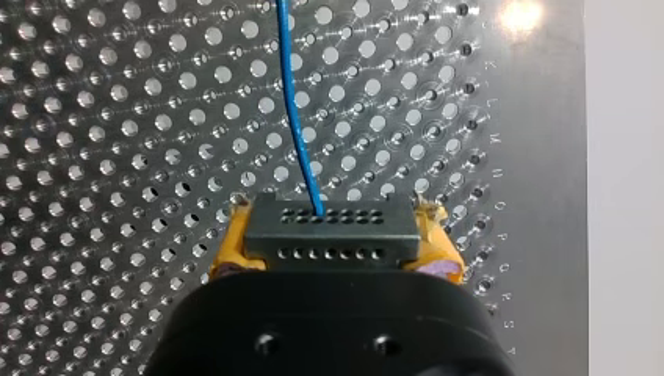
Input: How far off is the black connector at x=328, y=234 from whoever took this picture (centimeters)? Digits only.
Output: 11.7
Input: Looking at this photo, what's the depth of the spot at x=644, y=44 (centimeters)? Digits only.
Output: 24.9
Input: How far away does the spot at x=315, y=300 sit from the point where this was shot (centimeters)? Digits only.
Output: 8.1
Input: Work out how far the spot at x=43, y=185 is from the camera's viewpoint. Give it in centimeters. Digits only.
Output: 28.4
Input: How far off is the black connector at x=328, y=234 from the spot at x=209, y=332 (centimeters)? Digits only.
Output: 4.8
